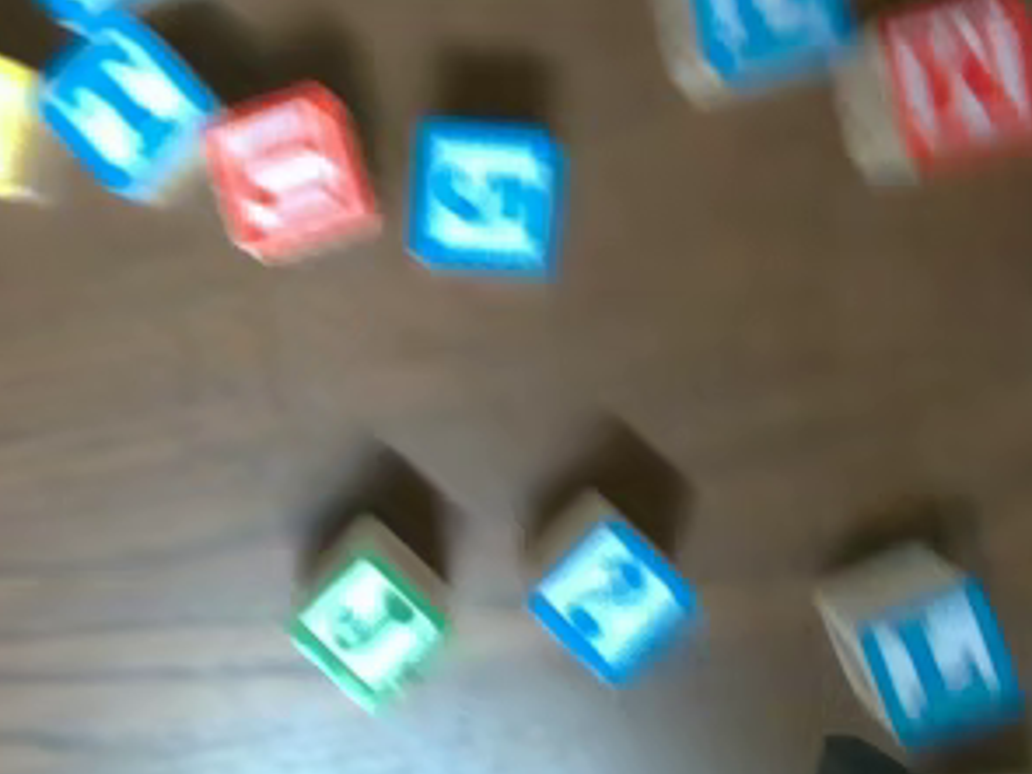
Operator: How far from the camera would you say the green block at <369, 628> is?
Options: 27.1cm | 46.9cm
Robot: 27.1cm
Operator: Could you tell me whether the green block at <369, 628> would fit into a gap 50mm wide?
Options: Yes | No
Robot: Yes
